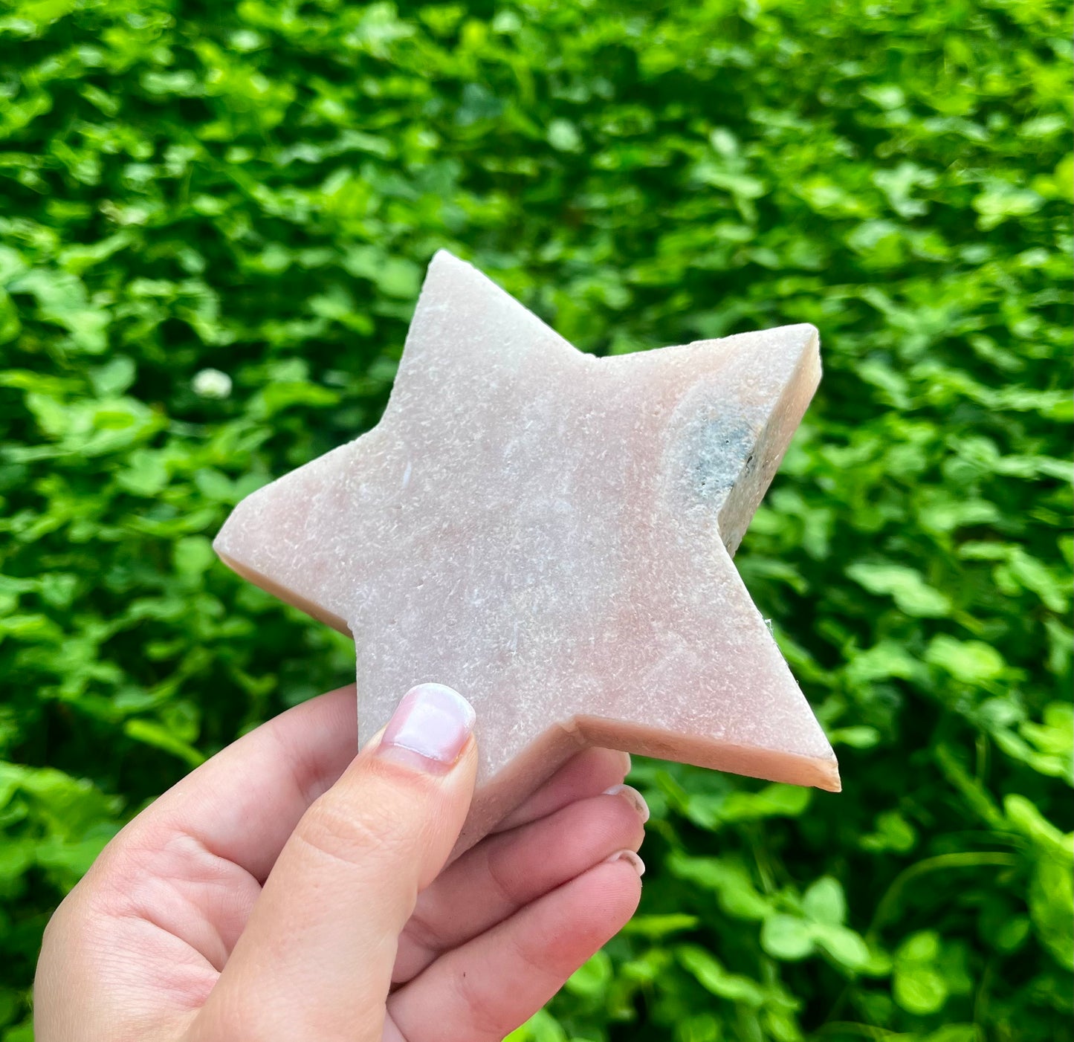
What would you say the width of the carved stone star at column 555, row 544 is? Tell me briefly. Probably around 92 mm.
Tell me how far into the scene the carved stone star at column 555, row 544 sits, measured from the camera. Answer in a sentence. The carved stone star at column 555, row 544 sits about 190 mm away.
